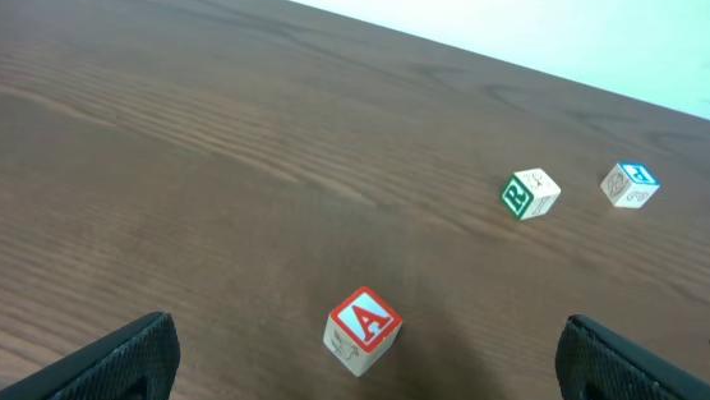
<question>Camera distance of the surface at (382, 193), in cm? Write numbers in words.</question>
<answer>Thirty-four centimetres.</answer>
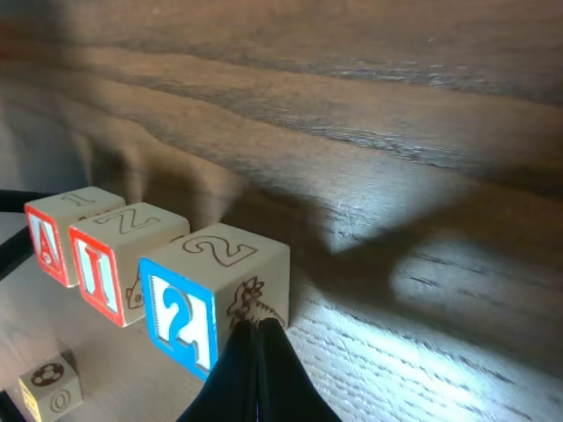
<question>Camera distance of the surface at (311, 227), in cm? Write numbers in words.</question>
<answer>Ten centimetres.</answer>
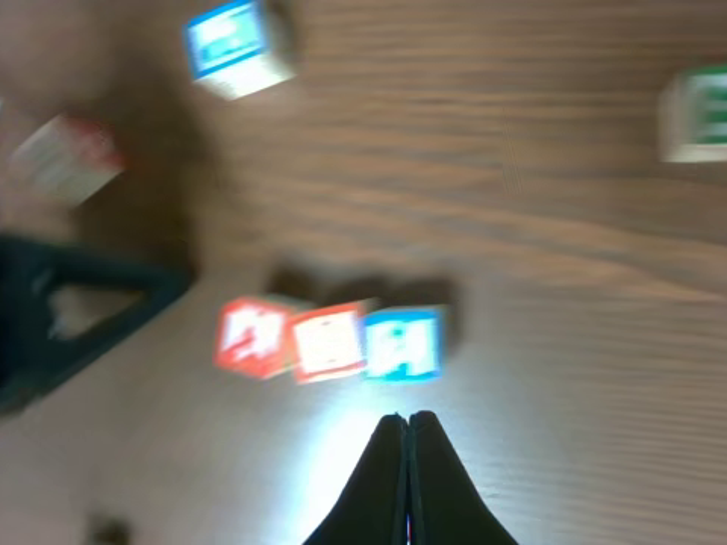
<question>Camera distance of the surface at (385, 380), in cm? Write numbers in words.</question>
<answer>Twenty-one centimetres.</answer>
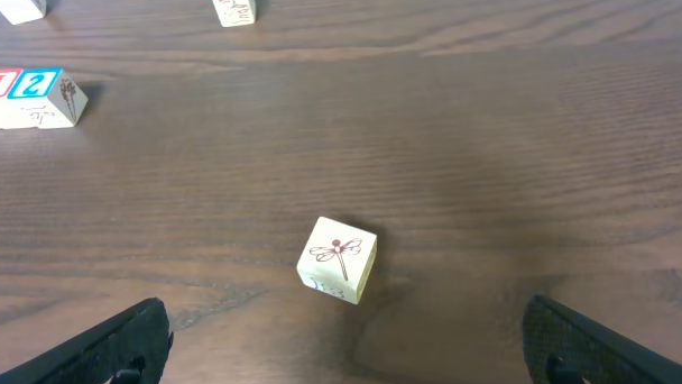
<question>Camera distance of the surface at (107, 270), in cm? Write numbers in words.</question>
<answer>Twenty-one centimetres.</answer>
